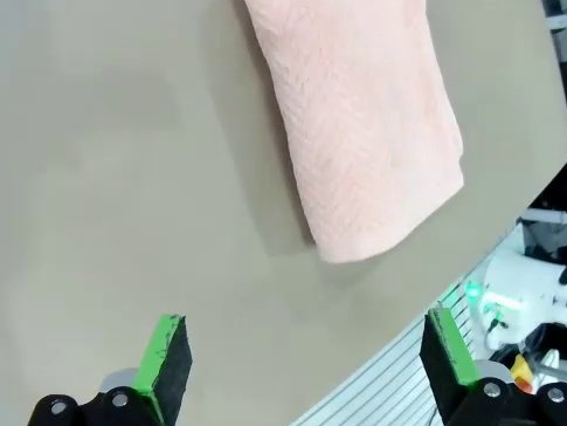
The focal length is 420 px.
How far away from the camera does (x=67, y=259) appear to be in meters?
0.27

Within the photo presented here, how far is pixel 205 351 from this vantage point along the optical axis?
1.101 feet

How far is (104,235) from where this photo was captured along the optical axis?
0.29 metres

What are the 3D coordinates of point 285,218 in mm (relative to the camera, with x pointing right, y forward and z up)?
(2, 369, -5)

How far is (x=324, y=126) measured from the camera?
1.025 feet

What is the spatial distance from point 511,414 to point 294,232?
0.29 meters

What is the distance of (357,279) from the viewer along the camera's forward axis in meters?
0.42

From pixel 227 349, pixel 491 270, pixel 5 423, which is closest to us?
pixel 5 423

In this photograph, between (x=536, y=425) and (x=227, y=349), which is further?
(x=227, y=349)

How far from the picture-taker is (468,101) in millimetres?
501

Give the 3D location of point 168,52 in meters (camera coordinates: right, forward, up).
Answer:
(-0.088, 0.300, 0.122)

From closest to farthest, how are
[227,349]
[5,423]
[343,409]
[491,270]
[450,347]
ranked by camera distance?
[450,347] < [5,423] < [227,349] < [343,409] < [491,270]

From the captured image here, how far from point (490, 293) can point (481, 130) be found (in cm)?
38.7

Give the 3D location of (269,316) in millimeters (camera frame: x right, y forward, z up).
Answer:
(-13, 367, -91)

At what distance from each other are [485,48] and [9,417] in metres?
0.68

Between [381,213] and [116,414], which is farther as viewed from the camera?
[381,213]

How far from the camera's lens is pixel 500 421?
96 millimetres

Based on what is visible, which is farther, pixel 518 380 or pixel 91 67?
pixel 518 380

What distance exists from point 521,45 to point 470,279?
441 mm

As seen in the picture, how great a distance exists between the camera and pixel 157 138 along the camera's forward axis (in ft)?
0.99

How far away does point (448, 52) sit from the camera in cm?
47.3

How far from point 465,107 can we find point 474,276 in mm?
395

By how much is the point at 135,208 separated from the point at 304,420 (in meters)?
0.44
